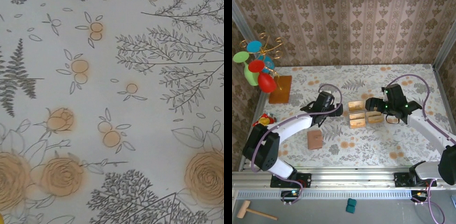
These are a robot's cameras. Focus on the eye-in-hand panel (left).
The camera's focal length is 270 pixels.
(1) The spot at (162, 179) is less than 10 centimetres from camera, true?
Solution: Nope.
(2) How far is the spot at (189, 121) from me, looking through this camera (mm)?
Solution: About 205 millimetres.
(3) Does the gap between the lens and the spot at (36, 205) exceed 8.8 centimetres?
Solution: Yep.
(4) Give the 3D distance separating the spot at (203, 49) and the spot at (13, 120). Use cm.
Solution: About 15.9 centimetres.
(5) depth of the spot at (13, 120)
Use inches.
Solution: About 7.7 inches.
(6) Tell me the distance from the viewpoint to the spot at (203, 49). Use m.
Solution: About 0.224 metres.
